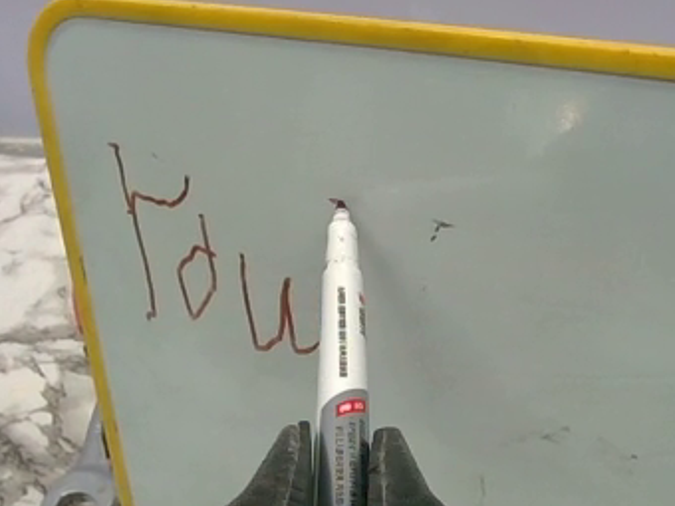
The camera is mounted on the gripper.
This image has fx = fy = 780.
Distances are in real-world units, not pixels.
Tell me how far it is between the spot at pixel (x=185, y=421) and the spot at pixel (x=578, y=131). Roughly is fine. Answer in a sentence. The real-world distance between the spot at pixel (x=185, y=421) and the spot at pixel (x=578, y=131) is approximately 18 cm.
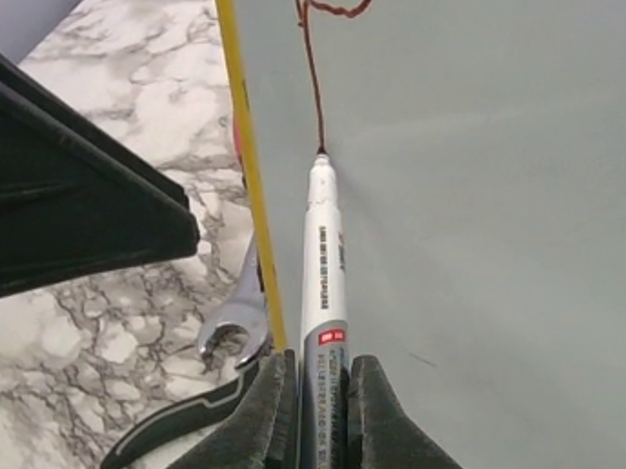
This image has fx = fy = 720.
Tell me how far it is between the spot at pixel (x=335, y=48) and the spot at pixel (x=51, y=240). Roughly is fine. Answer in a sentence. The real-world distance between the spot at pixel (x=335, y=48) and the spot at pixel (x=51, y=240) is approximately 9 cm.
